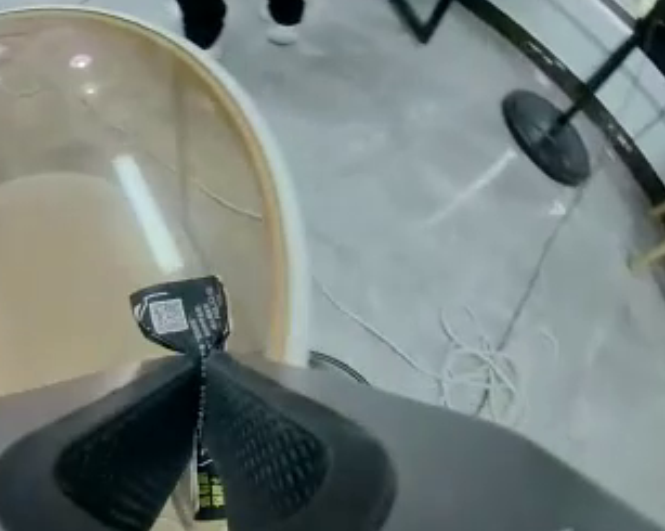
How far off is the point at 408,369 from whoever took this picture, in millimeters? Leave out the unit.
707
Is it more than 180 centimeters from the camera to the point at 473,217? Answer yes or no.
No.
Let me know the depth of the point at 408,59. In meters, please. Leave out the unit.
1.055
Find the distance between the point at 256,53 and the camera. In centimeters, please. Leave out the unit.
85.8
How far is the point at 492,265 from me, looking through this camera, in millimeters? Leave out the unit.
858
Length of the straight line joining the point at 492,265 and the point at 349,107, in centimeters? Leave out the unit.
56.1
